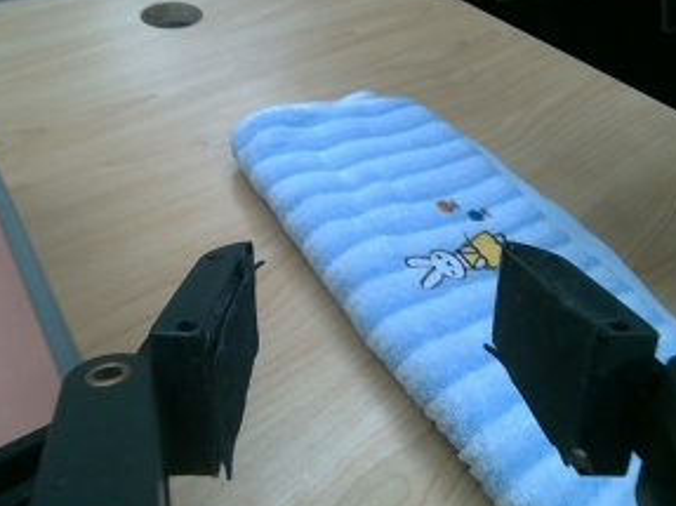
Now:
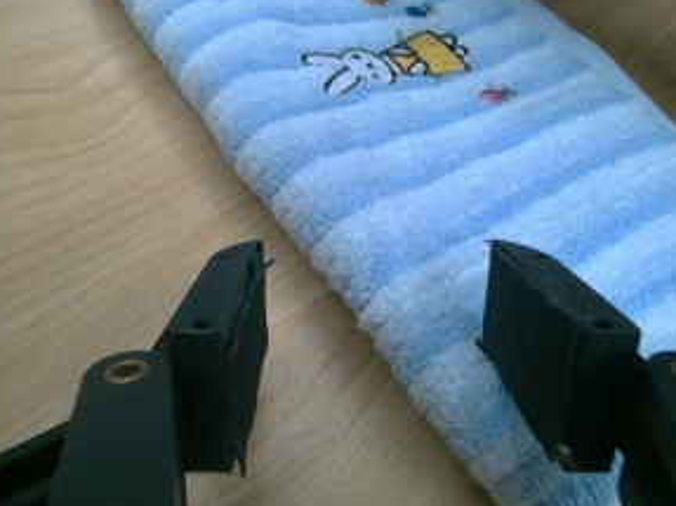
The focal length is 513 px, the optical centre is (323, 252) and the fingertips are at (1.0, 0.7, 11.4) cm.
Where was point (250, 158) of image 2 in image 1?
[380, 339]
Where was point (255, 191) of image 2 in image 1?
[382, 360]
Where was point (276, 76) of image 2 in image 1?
[391, 278]
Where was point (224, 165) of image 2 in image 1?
[359, 340]
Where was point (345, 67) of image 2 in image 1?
[433, 267]
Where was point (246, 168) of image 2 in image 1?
[376, 344]
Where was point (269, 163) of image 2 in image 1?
[393, 343]
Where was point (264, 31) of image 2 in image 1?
[381, 245]
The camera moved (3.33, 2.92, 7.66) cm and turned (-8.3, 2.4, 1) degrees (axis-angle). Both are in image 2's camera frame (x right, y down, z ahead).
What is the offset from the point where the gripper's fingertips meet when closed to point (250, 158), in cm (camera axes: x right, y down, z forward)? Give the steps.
Same point in image 1: (380, 339)
Lens distortion: small
Without the rotation = (380, 339) rotated by (8.3, -2.4, -1) degrees = (359, 263)
Parallax in x = 359 - 250 = 109 px
Pixels from centre = 359 - 323 = 36 px
Depth = (focal length * move right - pixels from centre * move ahead) / parallax = (513 * 3.33 - 36 * 7.66) / 109 = (1708.29 - 275.76) / 109 = 1432.53 / 109 = 13.1 cm
Right of the camera = (x - centre x) * depth / focal length = (250 - 323) * 13.1 / 513 = -1.9 cm
Down from the camera = (y - centre y) * depth / focal length = (158 - 252) * 13.1 / 513 = -2.4 cm
From the fingertips = (right, down, depth) - fingertips = (-1.9, -2.4, 13.1) - (1.0, 0.7, 11.4) = (-2.9, -3.1, 1.7) cm
Between the fingers? no
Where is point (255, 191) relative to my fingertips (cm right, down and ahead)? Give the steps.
Same point in image 1: (382, 360)
Lens distortion: small
Without the rotation = (382, 360) rotated by (8.3, -2.4, -1) degrees = (361, 283)
Parallax in x = 361 - 255 = 106 px
Pixels from centre = 361 - 323 = 38 px
Depth = (focal length * move right - pixels from centre * move ahead) / parallax = (513 * 3.33 - 38 * 7.66) / 106 = (1708.29 - 291.08) / 106 = 1417.21 / 106 = 13.4 cm
Right of the camera = (x - centre x) * depth / focal length = (255 - 323) * 13.4 / 513 = -1.8 cm
Down from the camera = (y - centre y) * depth / focal length = (191 - 252) * 13.4 / 513 = -1.6 cm
From the fingertips = (right, down, depth) - fingertips = (-1.8, -1.6, 13.4) - (1.0, 0.7, 11.4) = (-2.8, -2.3, 2.0) cm
Between the fingers? no
